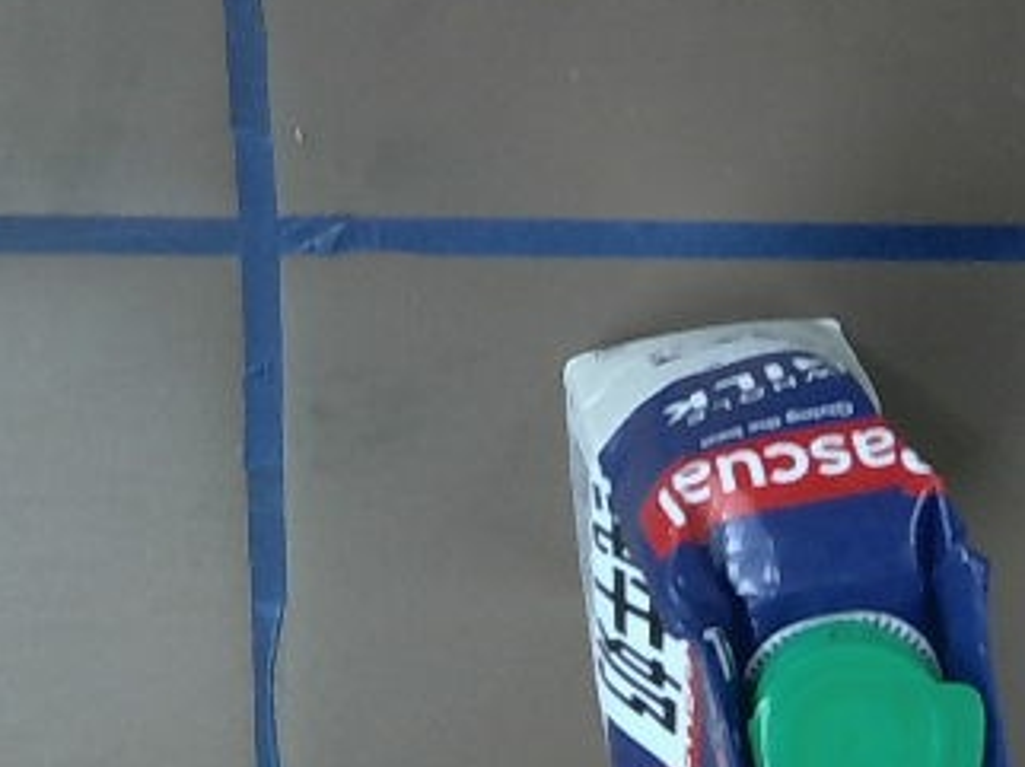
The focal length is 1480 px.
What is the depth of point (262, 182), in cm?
38.0
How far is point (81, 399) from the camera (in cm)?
39.2
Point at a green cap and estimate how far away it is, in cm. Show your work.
Pixel: (867, 739)
Opposite edges: (749, 727), (982, 727)
Span in pixels = 982 − 749 = 233 px
Physical span ≈ 3.4 cm
Distance from the camera = focal length × physical span / span in pixels = 1480 × 3.4 / 233 = 21.6 cm
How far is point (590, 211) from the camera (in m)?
0.385
